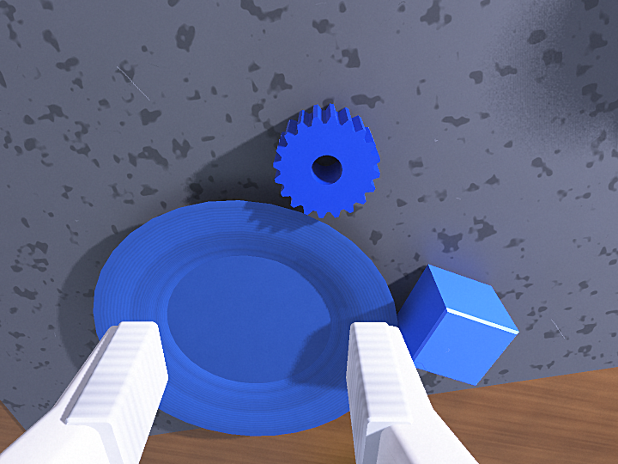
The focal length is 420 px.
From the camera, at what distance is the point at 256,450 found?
30.9cm

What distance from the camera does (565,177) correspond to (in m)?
0.203

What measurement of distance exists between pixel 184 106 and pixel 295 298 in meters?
0.114

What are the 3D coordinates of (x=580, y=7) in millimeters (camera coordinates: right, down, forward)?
(109, -90, 169)

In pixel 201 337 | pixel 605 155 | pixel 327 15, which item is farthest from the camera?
pixel 201 337

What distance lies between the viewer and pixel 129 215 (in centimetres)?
21.7

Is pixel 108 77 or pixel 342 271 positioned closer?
pixel 108 77

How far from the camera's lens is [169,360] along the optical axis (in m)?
0.254

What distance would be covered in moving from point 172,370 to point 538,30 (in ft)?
0.843

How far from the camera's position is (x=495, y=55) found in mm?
178

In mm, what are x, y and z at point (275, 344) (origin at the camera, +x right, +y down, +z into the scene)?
(-20, 67, 252)

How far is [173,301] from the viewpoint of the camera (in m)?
0.238

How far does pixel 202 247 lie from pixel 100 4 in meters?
0.113

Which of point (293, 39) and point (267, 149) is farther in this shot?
point (267, 149)

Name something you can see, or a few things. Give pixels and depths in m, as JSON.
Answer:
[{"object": "block", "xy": [454, 326], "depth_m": 0.198}, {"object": "gear", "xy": [333, 178], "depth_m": 0.186}, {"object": "plate", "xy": [245, 312], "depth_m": 0.241}]

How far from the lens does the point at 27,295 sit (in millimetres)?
243

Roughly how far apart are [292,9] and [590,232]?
18.2 centimetres

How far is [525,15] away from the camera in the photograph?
0.171 m
